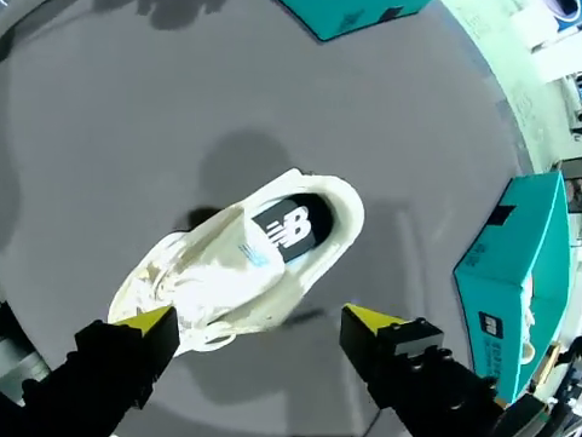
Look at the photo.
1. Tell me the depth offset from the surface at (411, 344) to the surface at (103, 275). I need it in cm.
16.7 centimetres.
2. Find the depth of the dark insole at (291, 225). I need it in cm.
25.0 centimetres.
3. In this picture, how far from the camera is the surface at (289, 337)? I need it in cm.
29.3 centimetres.
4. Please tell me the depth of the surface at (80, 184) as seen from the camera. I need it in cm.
22.9 centimetres.
